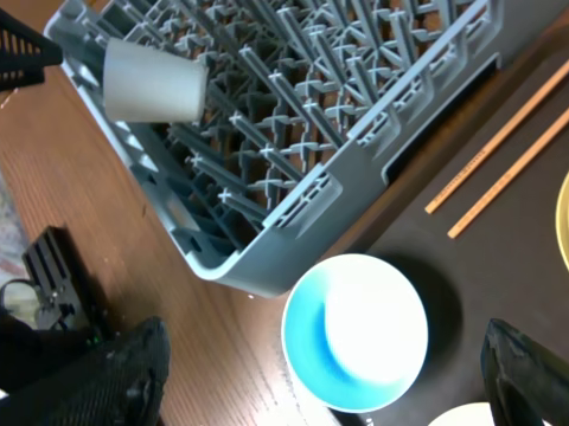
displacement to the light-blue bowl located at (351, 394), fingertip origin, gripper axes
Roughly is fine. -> 24 mm right, 190 mm down, 147 mm forward
